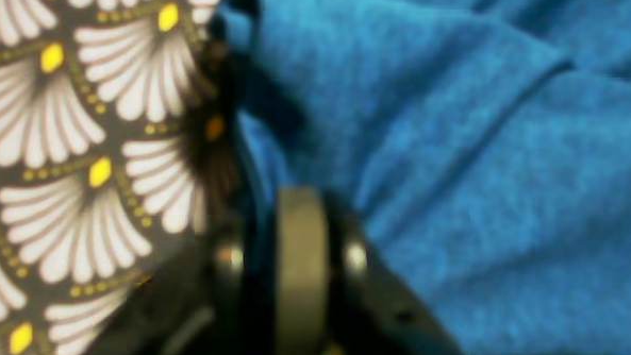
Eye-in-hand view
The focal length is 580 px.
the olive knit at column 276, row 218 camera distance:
Can't see any olive knit
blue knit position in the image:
column 389, row 86
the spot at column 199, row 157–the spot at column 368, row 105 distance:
4.0 centimeters
